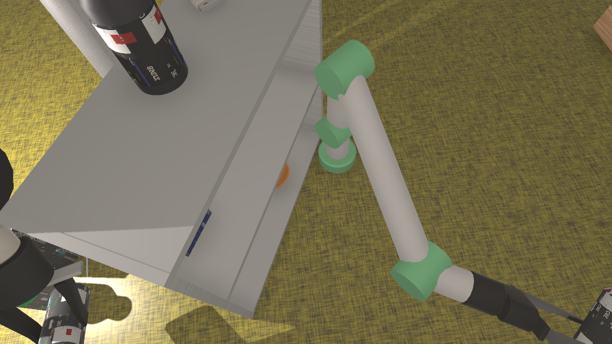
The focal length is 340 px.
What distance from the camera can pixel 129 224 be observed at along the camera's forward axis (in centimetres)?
31.8

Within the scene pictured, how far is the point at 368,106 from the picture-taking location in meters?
0.506

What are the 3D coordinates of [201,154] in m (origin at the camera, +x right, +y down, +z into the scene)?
(-0.107, -0.018, 0.349)

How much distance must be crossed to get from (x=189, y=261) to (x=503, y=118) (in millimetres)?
754

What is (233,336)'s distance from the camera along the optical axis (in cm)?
62.4

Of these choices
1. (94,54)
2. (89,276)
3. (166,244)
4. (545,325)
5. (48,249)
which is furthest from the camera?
(89,276)

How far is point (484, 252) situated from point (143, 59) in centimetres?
66.6

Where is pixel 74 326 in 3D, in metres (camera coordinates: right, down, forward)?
(-0.322, 0.216, 0.476)

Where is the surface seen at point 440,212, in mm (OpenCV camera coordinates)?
(281, 85, 711)

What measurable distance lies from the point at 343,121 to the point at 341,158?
0.141 metres

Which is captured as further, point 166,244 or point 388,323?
point 388,323

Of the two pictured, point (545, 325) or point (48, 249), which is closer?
point (545, 325)

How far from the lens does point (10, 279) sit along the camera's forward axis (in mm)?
393

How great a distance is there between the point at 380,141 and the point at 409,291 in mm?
236

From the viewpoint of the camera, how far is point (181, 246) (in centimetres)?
30.6

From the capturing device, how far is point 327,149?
729mm

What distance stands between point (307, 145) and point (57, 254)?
54.5 cm

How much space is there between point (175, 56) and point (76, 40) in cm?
32.0

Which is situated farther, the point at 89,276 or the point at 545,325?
the point at 89,276

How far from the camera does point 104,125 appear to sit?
37.2cm

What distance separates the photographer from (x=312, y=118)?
76.3 cm

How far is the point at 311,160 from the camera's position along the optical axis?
2.557ft

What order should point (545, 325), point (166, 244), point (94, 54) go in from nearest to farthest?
point (166, 244) → point (545, 325) → point (94, 54)
